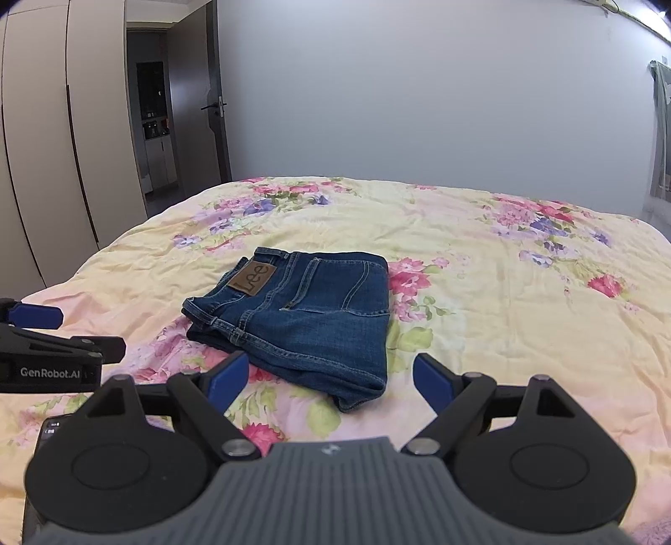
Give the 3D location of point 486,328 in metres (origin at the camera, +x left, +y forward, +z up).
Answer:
(-0.212, 0.395, -0.063)

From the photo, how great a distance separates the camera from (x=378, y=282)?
44.9cm

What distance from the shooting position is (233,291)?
451mm

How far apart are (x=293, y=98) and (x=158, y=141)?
2.88 meters

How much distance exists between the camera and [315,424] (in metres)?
0.29

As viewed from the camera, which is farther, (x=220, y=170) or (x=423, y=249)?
(x=220, y=170)

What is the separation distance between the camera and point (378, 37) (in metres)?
1.59

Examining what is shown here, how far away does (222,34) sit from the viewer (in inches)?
75.51

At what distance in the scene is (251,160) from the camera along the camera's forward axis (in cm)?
242.9

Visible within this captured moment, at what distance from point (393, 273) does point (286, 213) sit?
37.6cm

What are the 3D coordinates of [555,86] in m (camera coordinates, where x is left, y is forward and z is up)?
(-1.385, 1.285, 1.219)

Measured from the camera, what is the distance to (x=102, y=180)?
139.8 cm

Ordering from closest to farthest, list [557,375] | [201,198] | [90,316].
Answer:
[557,375] → [90,316] → [201,198]

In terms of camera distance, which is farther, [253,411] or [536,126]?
[536,126]

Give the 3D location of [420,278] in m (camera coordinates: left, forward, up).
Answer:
(-0.144, 0.506, 0.006)

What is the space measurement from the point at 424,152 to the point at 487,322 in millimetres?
1757

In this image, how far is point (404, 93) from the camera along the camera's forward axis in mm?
1734

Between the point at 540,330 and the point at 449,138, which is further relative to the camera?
the point at 449,138

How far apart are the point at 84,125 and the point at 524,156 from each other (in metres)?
2.62

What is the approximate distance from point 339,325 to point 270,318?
8.2 centimetres

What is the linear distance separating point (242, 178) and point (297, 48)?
1.20 m

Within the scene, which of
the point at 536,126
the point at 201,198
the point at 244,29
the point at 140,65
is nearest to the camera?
the point at 201,198

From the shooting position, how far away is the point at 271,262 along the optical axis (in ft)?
1.65
